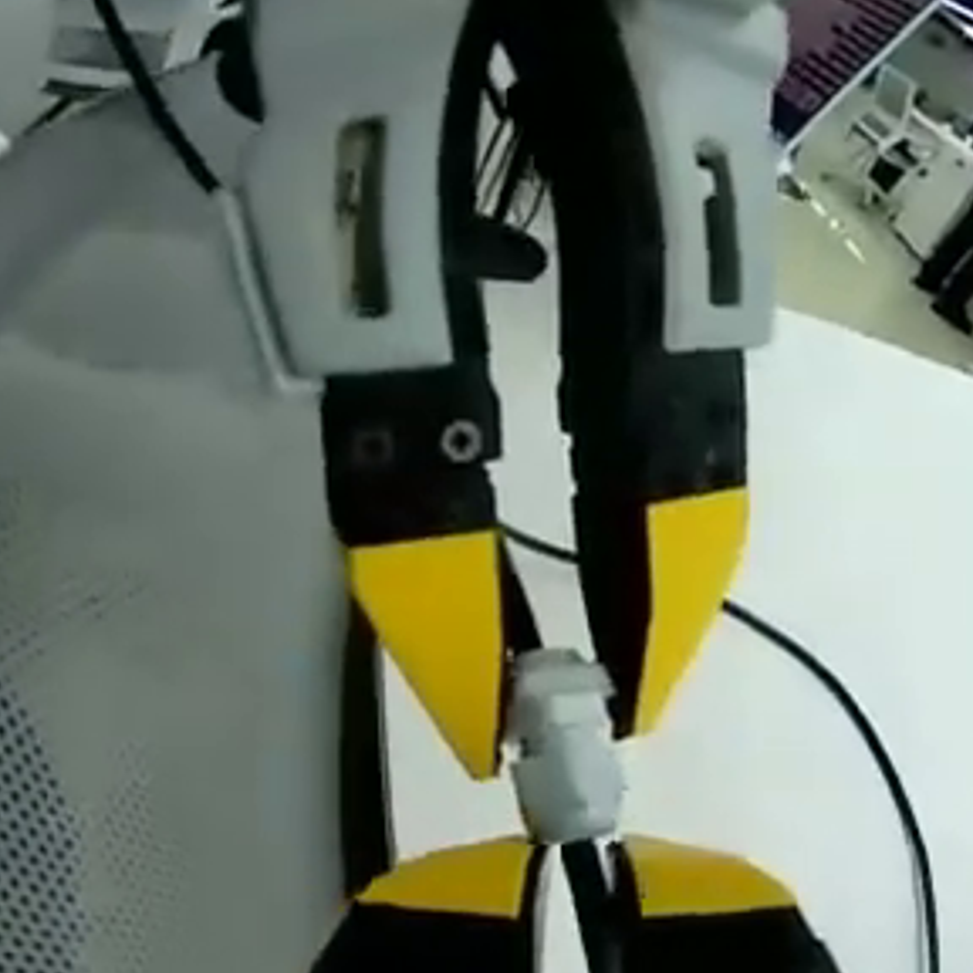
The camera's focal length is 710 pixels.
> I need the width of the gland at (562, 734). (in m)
0.016 m, roughly.
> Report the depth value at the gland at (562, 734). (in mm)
The camera is 109 mm from the gland at (562, 734).
